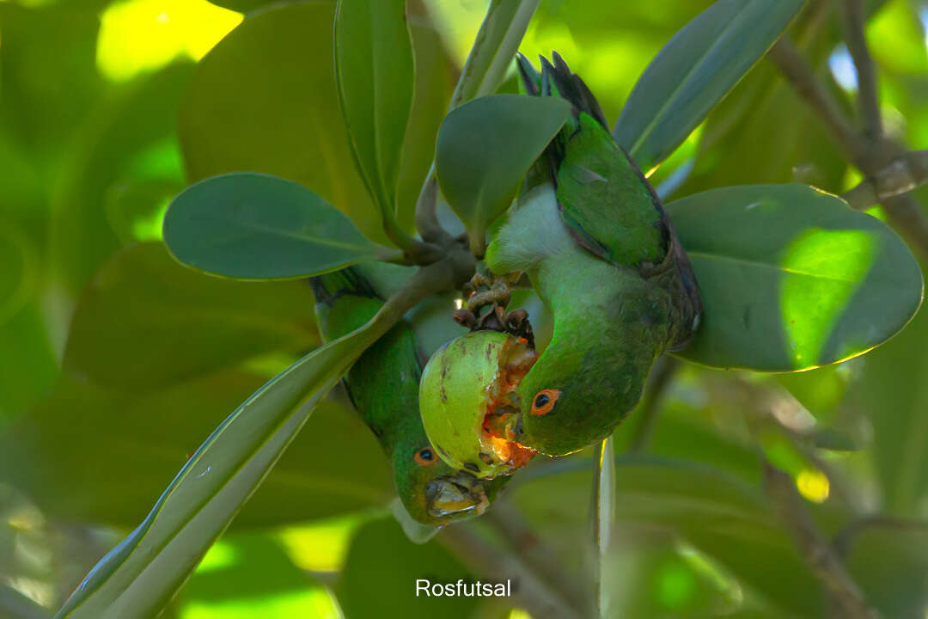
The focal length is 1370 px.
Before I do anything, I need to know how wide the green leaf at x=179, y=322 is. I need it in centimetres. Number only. 6.1
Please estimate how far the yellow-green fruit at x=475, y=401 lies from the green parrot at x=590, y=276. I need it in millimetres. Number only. 59
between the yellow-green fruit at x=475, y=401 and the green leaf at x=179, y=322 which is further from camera green leaf
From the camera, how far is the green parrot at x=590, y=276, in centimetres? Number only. 44.8
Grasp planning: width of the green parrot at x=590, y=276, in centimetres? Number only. 6.4
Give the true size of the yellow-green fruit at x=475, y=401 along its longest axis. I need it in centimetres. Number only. 4.5
